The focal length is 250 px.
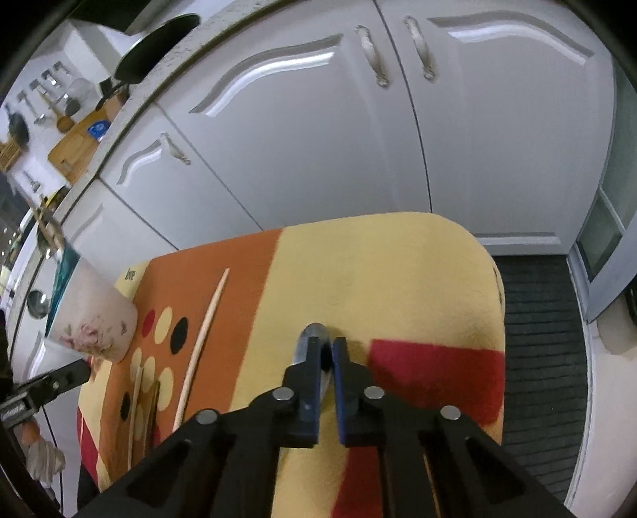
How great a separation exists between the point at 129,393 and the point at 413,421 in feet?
0.945

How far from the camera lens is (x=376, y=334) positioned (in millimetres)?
130

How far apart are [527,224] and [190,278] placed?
2.227 ft

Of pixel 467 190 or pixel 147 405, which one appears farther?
pixel 467 190

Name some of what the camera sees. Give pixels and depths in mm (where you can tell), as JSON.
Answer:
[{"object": "long chopstick", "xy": [200, 342], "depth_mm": 177}, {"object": "metal spoon", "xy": [314, 332], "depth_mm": 128}, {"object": "dark ribbed floor mat", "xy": [541, 358]}]

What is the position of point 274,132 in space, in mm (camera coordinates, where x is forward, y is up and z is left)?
(388, 277, 84)

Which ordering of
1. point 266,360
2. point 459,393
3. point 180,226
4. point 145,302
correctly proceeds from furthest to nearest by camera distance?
1. point 180,226
2. point 145,302
3. point 266,360
4. point 459,393

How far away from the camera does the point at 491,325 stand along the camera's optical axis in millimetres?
104

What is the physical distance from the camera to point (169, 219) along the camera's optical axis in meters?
0.695

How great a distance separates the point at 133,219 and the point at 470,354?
0.981 metres

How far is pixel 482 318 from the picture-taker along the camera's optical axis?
0.356 ft

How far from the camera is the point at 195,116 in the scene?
359mm

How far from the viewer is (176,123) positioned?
371 millimetres

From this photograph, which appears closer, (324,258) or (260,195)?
(324,258)

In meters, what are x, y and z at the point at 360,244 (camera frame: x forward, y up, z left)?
(0.165, 0.026, -0.028)

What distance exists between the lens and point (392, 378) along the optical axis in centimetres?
11.4

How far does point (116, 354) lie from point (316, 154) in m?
0.463

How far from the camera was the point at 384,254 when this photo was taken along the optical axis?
15.4cm
